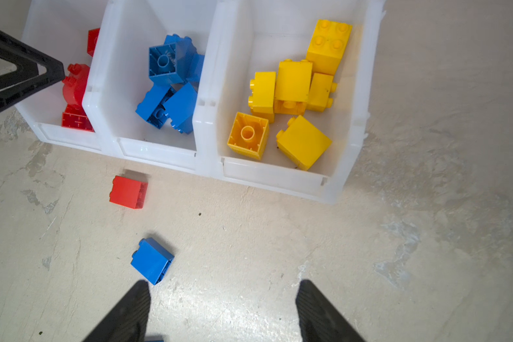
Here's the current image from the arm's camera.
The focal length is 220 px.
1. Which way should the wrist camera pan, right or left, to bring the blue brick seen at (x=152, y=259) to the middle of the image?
left
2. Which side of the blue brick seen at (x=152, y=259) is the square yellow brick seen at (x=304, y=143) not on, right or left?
left
